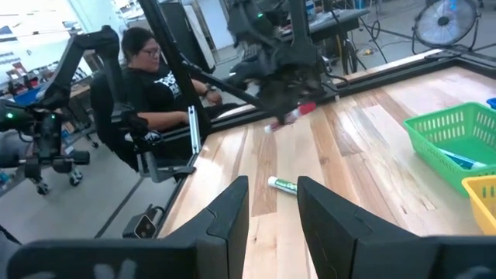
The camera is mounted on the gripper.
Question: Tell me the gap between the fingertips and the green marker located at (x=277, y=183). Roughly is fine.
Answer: The Euclidean distance from the gripper fingertips to the green marker located at (x=277, y=183) is 359 millimeters.

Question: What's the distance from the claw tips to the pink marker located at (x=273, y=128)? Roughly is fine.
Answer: The distance separating the pink marker located at (x=273, y=128) from the fingertips is 405 millimeters.

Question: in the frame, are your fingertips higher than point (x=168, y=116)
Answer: No.

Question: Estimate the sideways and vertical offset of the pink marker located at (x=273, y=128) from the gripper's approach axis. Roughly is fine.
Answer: The alignment correction needed for the pink marker located at (x=273, y=128) in the gripper's frame is 38 millimeters right and 99 millimeters down.

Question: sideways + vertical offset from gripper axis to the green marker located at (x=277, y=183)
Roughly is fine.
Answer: To line the gripper up with the green marker located at (x=277, y=183) in its own frame, it should move 42 millimeters right and 178 millimeters down.

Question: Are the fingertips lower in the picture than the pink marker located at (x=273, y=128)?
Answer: Yes.

